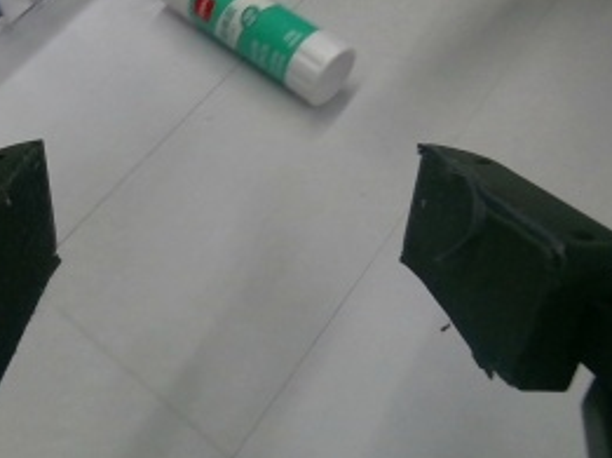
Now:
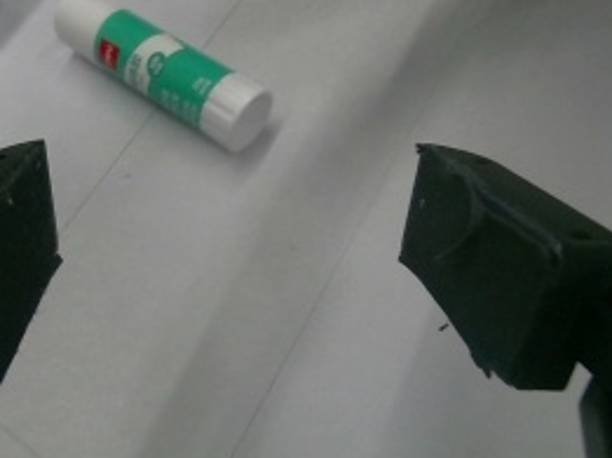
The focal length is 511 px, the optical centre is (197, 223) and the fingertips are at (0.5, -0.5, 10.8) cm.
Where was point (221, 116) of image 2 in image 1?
[309, 67]
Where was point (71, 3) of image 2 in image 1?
out of view
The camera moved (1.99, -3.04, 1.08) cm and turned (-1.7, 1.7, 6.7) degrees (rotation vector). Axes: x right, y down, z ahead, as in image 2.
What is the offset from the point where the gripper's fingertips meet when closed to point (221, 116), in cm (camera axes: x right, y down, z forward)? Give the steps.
In image 1: (309, 67)
Lens distortion: small
Corrected for the turn = (309, 67) rotated by (1.7, -1.7, -6.7) degrees = (274, 40)
Parallax in y = 40 - 116 = -76 px
Pixels from centre = 40 - 223 = -183 px
Depth = (focal length · move down - pixels from centre · move ahead) / parallax = (511 · (-3.04) - (-183) · 1.08) / (-76) = (-1553.44 - (-197.64)) / (-76) = -1355.8 / (-76) = 17.8 cm
Right of the camera = (x - centre x) · depth / focal length = (221 - 197) · 17.8 / 511 = 0.8 cm
Down from the camera = (y - centre y) · depth / focal length = (116 - 223) · 17.8 / 511 = -3.7 cm
Offset = (right, down, depth) - fingertips = (0.8, -3.7, 17.8) - (0.5, -0.5, 10.8) = (0.3, -3.2, 7.0) cm
Would closing now pinch that exact spot? no
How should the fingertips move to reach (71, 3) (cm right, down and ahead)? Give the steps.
In image 1: out of view, so can't triangulate
Estimated depth ≈ 20.7 cm
Right of the camera = (x - centre x) · depth / focal length = (71 - 197) · 20.7 / 511 = -5.1 cm
Down from the camera = (y - centre y) · depth / focal length = (3 - 223) · 20.7 / 511 = -8.9 cm
Offset = (right, down, depth) - fingertips = (-5.1, -8.9, 20.7) - (0.5, -0.5, 10.8) = (-5.6, -8.4, 9.9) cm
Would closing now pinch that exact spot? no
